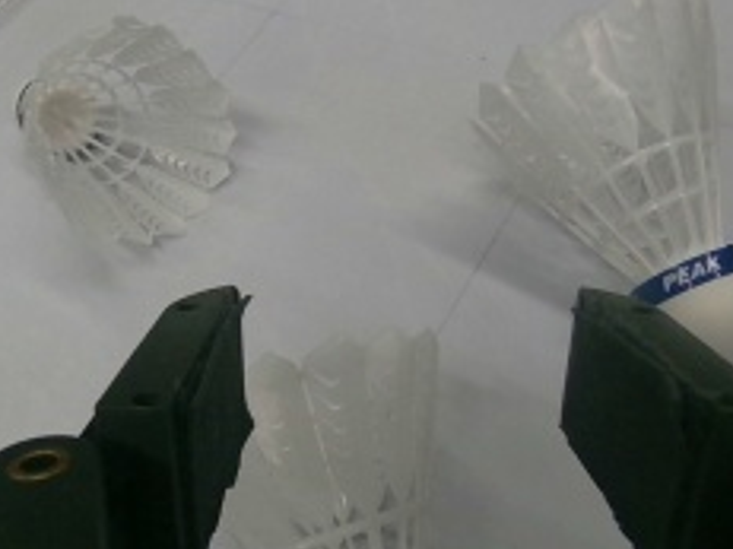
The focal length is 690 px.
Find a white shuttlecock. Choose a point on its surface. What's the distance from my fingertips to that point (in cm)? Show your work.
Where the fingertips would meet: pixel (405, 363), depth ≈ 11.2 cm
White shuttlecock: pixel (122, 109), depth ≈ 23.5 cm
Ahead = object depth - fingertip depth = 23.5 - 11.2 = 12.3 cm
Right of the fingertips ≈ -8.7 cm
Down from the fingertips ≈ -7.9 cm
Distance = sqrt(ahead^2 + right^2 + down^2) = sqrt(12.3^2 + (-8.7)^2 + (-7.9)^2) = 17.0 cm
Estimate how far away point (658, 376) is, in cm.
8.1
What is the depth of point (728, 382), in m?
0.076
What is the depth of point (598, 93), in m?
0.150
